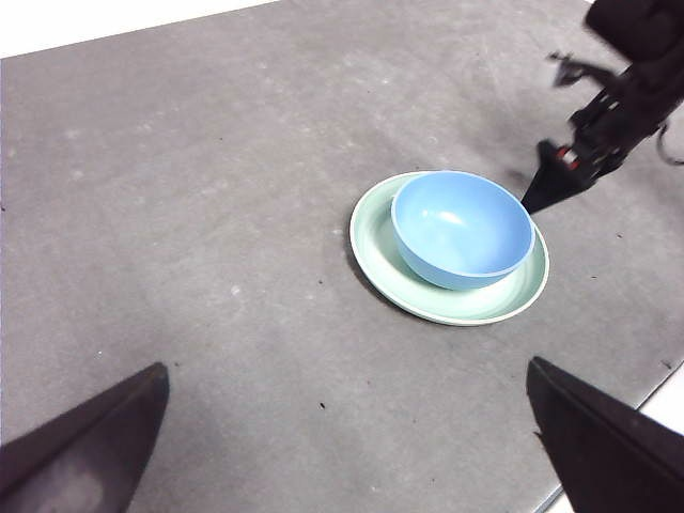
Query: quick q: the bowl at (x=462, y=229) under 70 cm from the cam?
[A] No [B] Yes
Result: [B] Yes
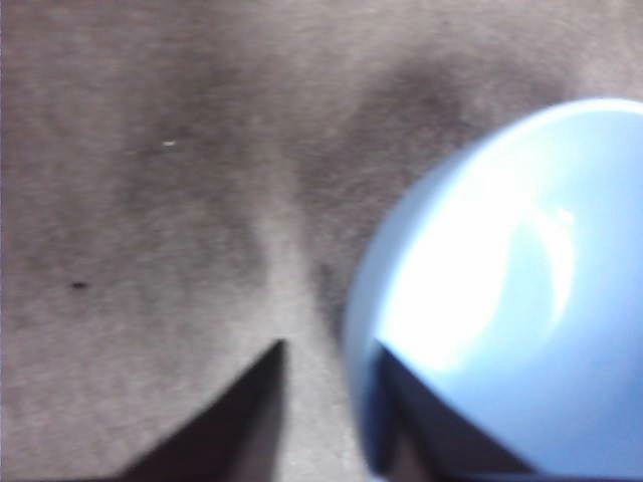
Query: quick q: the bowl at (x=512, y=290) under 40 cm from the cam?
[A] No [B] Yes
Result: [B] Yes
